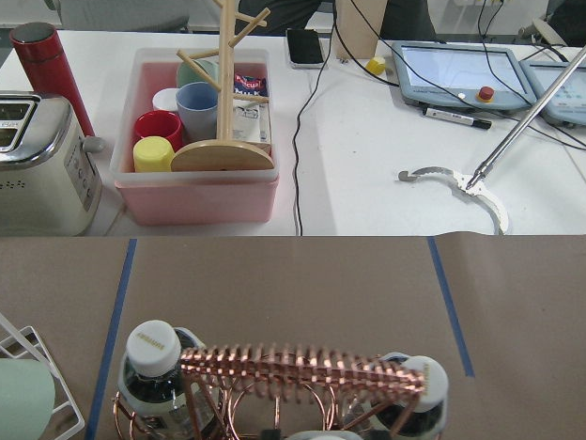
Guess how far the surface at (348,93) is from the lens. (in m) Number only. 0.969
If you stretched a string from the surface at (169,86) straight to the surface at (87,280), how long would it be (m)? Number only. 0.443
Find out if the surface at (577,270) is farther than 0.9 meters from the camera
Return a boolean. false
Can you see whether the surface at (224,77) or the surface at (285,252) is farther from the camera? surface at (224,77)
I need to know: is the surface at (87,280) nearer the camera than the surface at (497,196) is? Return a boolean. true
Distance between the surface at (577,270) and the surface at (348,93) please
(in m) Number only. 0.579
